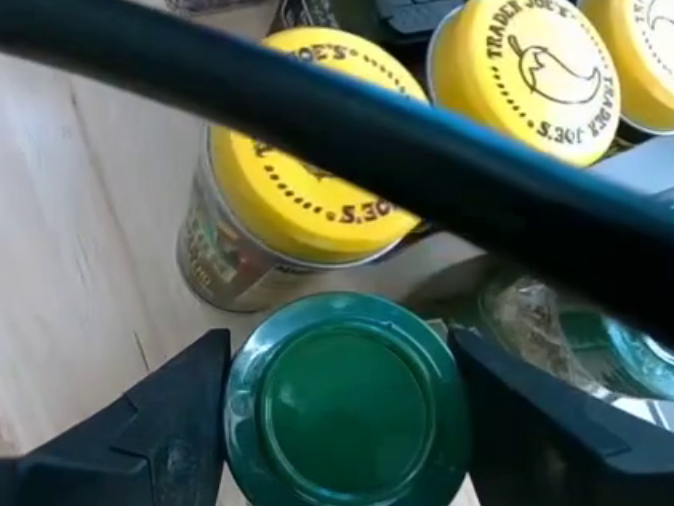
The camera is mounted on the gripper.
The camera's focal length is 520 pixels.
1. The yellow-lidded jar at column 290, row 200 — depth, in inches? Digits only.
3.8
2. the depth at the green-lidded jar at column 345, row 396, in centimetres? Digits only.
8.7
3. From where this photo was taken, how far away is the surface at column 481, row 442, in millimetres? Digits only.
88
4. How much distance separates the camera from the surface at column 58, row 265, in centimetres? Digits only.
21.8
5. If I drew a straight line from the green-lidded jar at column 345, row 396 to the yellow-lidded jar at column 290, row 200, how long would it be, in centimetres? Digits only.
3.7
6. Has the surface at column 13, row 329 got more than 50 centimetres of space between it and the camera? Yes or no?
no
